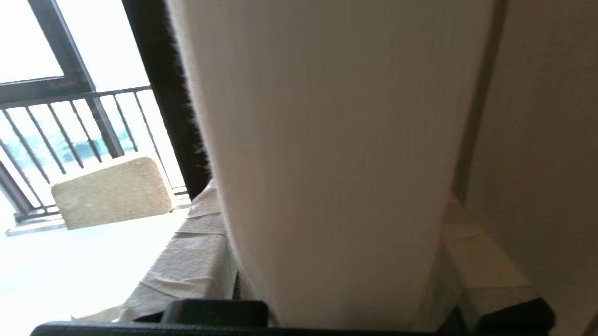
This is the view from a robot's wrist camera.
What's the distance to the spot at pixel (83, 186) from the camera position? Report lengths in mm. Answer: 1528
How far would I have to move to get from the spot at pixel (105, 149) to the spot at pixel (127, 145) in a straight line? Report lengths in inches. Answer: 6
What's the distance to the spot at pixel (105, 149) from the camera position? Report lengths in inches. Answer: 77
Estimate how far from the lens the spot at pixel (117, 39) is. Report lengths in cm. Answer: 169
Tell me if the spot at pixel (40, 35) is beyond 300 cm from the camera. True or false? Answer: false
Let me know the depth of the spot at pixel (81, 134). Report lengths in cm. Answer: 188
